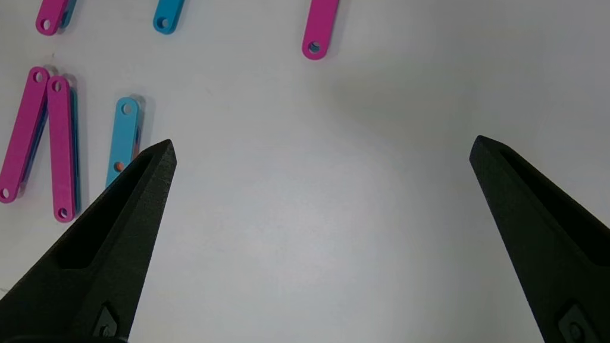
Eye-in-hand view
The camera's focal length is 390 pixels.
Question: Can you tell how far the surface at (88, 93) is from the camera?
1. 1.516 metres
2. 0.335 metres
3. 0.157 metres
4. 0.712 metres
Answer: 2

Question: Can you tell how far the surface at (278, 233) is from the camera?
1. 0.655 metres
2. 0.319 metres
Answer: 2

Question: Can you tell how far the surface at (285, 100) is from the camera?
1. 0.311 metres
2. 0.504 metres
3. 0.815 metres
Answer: 1

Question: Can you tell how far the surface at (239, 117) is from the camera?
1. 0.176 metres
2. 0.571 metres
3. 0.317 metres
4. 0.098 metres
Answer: 3

